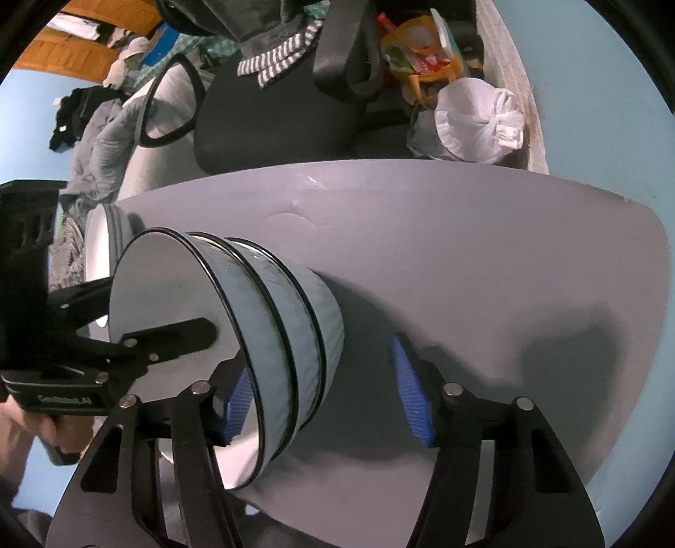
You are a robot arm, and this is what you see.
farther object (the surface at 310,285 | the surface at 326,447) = The surface at 326,447
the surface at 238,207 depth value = 7.6 in
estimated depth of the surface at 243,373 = 3.4 in
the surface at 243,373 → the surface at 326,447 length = 5.3 in
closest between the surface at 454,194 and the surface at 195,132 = The surface at 454,194
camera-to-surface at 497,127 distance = 13.5 in
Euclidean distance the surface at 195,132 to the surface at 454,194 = 26.8 in
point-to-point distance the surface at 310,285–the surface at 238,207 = 4.4 in
